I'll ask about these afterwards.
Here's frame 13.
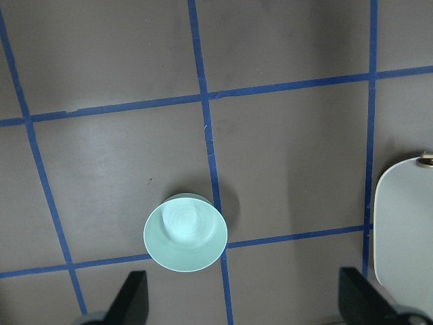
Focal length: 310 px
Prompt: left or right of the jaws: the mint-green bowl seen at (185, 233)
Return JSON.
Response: {"result": "left"}

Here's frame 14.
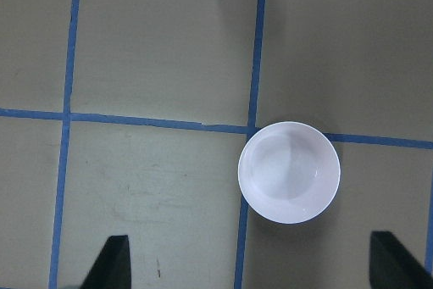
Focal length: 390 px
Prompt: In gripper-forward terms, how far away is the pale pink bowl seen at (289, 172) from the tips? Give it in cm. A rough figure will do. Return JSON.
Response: {"result_cm": 33}

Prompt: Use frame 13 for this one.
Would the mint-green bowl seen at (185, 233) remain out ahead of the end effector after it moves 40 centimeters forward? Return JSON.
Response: {"result": false}

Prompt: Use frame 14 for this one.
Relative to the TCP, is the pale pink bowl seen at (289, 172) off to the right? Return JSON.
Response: {"result": true}

